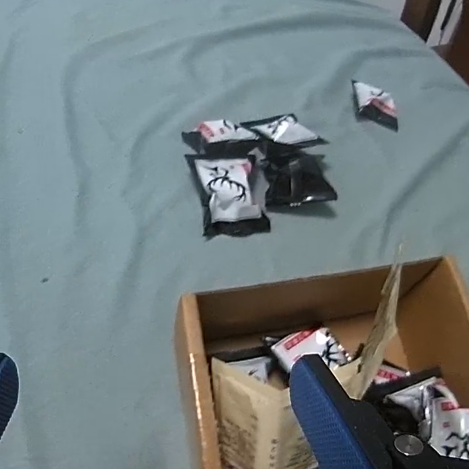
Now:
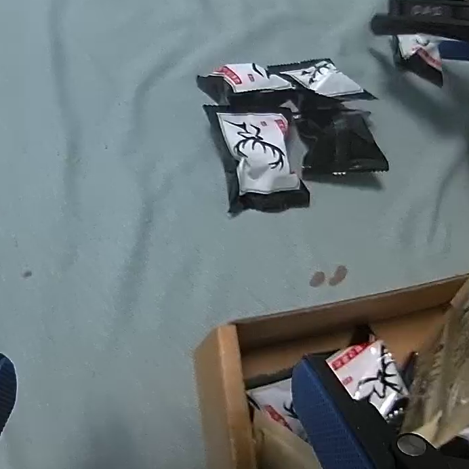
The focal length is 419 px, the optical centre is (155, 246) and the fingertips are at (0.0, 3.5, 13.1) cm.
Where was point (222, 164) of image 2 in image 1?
[199, 199]
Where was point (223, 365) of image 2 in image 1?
[187, 325]
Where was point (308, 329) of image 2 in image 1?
[266, 315]
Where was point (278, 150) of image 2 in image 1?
[241, 186]
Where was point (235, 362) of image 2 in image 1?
[197, 327]
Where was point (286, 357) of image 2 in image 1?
[251, 346]
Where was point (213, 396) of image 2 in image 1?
[183, 361]
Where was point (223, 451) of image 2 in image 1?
[192, 401]
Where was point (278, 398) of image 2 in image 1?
[246, 367]
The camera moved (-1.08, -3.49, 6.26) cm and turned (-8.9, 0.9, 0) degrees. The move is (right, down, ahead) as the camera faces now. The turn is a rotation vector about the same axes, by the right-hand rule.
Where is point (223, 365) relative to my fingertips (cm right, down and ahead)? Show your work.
Match in image 1: (187, 325)
Lens distortion: small
Corrected for the turn = (187, 325) rotated by (8.9, -0.9, 0) degrees = (180, 259)
Parallax in y = 259 - 365 = -106 px
Pixels from centre = 259 - 246 = 13 px
Depth = (focal length · move down - pixels from centre · move ahead) / parallax = (419 · (-3.49) - 13 · 6.26) / (-106) = (-1462.31 - 81.38) / (-106) = -1543.69 / (-106) = 14.6 cm
Right of the camera ≈ 2.4 cm
Down from the camera ≈ 4.3 cm
Offset = (right, down, depth) - fingertips = (2.4, 4.3, 14.6) - (0.0, 3.5, 13.1) = (2.4, 0.8, 1.5) cm
Between the fingers? maybe
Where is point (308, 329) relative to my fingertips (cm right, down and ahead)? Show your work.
Match in image 1: (266, 315)
Lens distortion: significant, but it mostly cancels in the depth
Corrected for the turn = (266, 315) rotated by (8.9, -0.9, 0) degrees = (258, 249)
Parallax in y = 249 - 329 = -80 px
Pixels from centre = 249 - 246 = 3 px
Depth = (focal length · move down - pixels from centre · move ahead) / parallax = (419 · (-3.49) - 3 · 6.26) / (-80) = (-1462.31 - 18.78) / (-80) = -1481.09 / (-80) = 18.5 cm
Right of the camera ≈ 7.1 cm
Down from the camera ≈ 3.9 cm
Offset = (right, down, depth) - fingertips = (7.1, 3.9, 18.5) - (0.0, 3.5, 13.1) = (7.1, 0.4, 5.4) cm
Between the fingers? no
